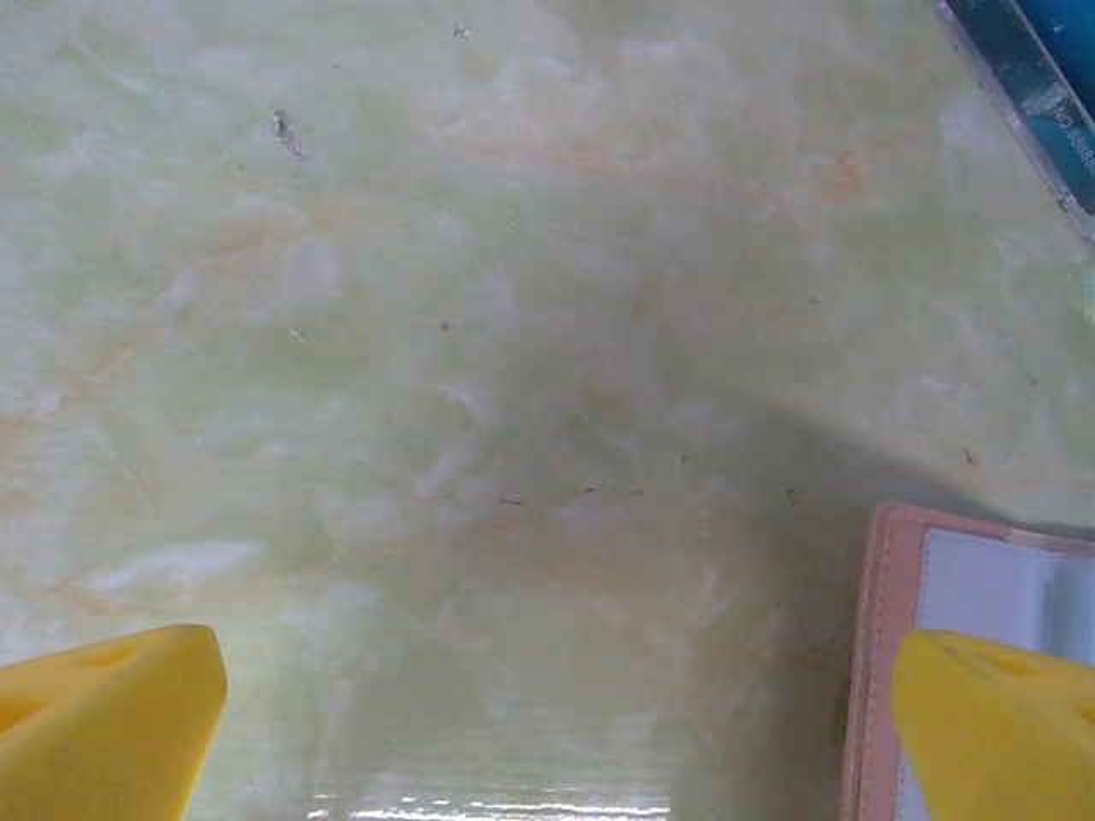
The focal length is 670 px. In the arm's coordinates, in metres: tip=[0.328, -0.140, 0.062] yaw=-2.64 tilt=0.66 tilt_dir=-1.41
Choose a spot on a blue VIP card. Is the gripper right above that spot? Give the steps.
Blue VIP card: pixel (1032, 47)
Spot straight below the gripper: (497, 574)
Offset right in the picture: about 0.134 m
Offset up in the picture: about 0.133 m
Picture right, in the arm's axes = (cos(yaw), sin(yaw)) = (cos(-2.64), sin(-2.64)) = (-0.877, -0.481)
Picture up, in the arm's axes = (-sin(yaw), cos(yaw)) = (0.481, -0.877)
Move = offset right * picture right + offset up * picture up = 0.134 * (-0.877, -0.481) + 0.133 * (0.481, -0.877) = (-0.054, -0.181) m
New position = tip + move = (0.328, -0.140) + (-0.054, -0.181) = (0.274, -0.321) m
Length of the move = sqrt((-0.054)^2 + (-0.181)^2) = 0.189 m
Lined up (within 0.02 m)? 0.189 >= 0.02, so no
